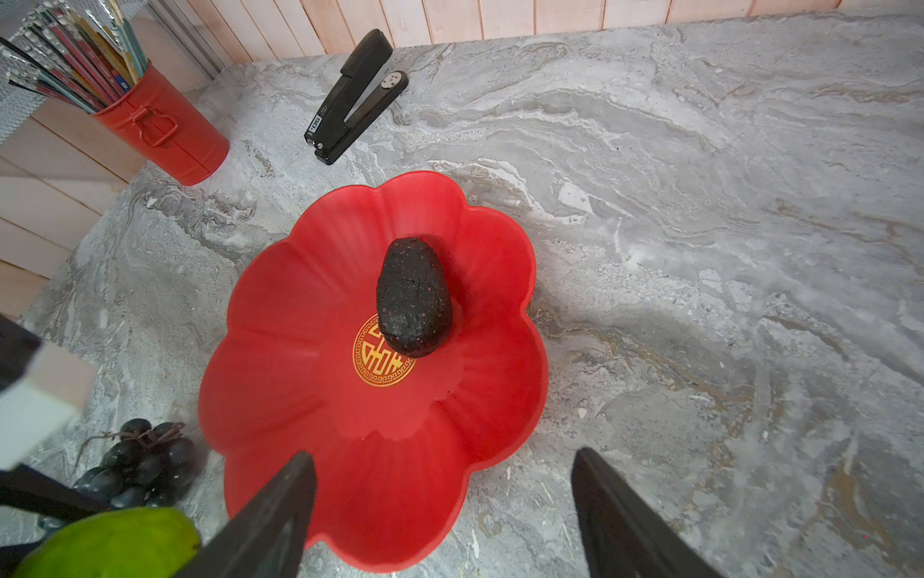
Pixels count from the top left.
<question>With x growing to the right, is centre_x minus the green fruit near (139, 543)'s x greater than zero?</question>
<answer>Yes</answer>
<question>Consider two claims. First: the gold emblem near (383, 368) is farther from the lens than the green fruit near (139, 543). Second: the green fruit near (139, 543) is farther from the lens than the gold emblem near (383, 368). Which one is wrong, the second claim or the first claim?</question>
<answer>The second claim</answer>
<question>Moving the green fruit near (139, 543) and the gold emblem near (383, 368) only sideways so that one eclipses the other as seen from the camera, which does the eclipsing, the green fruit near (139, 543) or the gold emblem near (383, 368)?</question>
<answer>The green fruit</answer>
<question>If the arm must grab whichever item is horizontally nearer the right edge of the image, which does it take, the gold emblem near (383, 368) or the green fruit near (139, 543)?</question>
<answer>The gold emblem</answer>
